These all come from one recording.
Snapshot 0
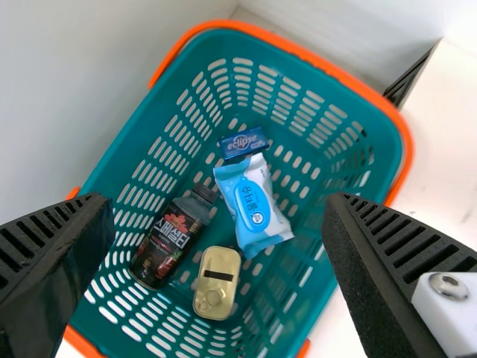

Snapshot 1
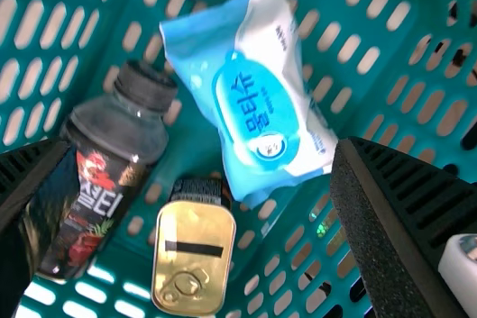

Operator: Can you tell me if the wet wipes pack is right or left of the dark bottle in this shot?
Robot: right
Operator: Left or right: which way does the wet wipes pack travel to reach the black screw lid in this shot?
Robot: left
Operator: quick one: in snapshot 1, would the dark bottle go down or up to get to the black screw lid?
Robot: up
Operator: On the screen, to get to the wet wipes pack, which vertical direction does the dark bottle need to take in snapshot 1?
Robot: up
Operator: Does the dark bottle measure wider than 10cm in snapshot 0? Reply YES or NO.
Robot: NO
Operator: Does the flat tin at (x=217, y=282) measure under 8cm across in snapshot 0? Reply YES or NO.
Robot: YES
